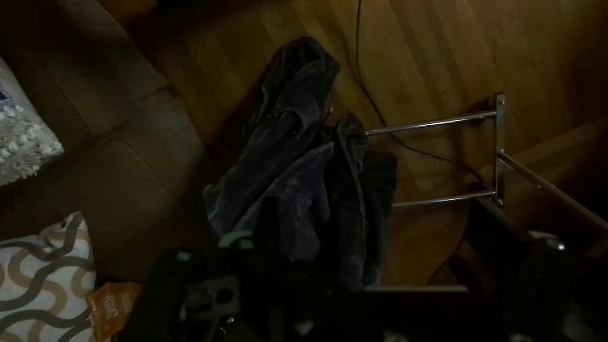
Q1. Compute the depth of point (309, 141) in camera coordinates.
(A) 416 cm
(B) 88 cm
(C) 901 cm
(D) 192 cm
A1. (B) 88 cm

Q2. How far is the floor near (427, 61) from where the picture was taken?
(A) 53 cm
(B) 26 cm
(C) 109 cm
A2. (C) 109 cm

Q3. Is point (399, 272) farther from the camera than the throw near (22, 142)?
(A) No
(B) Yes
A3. (B) Yes

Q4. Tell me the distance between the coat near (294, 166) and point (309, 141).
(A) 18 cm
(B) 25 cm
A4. (A) 18 cm

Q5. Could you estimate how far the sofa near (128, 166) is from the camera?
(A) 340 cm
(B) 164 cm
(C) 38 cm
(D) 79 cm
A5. (D) 79 cm

